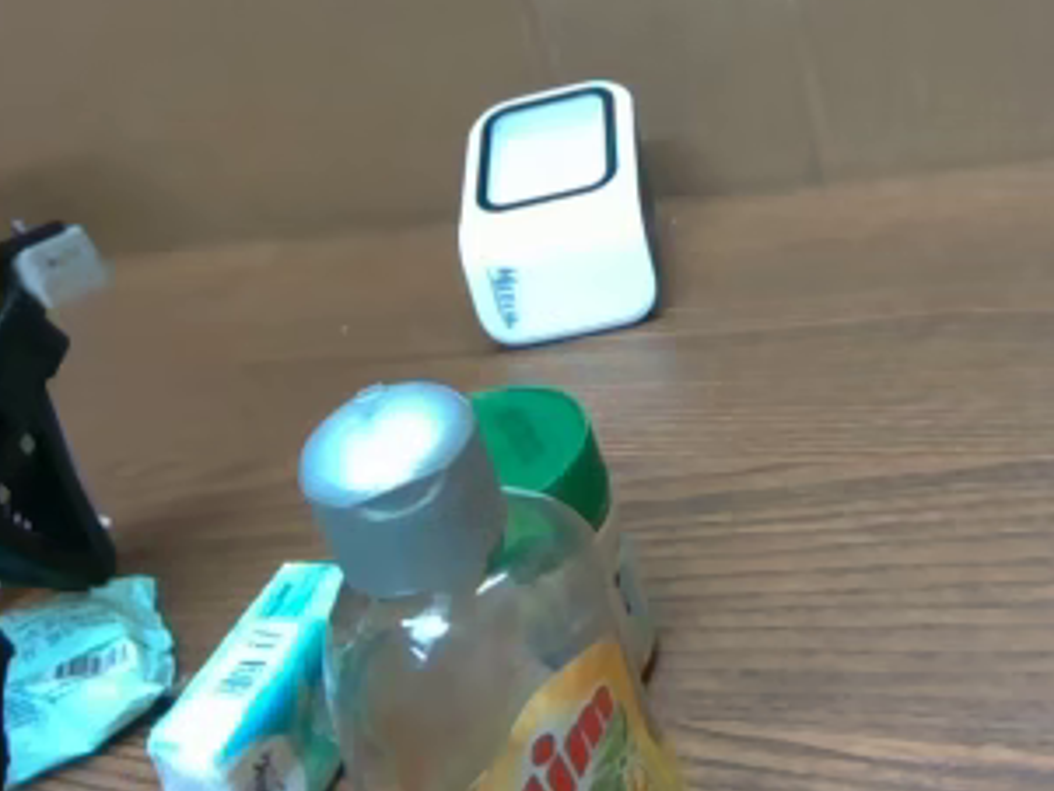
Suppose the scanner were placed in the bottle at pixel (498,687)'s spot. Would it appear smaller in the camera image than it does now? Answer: no
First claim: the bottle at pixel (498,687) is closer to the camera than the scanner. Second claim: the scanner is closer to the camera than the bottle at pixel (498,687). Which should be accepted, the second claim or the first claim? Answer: the first claim
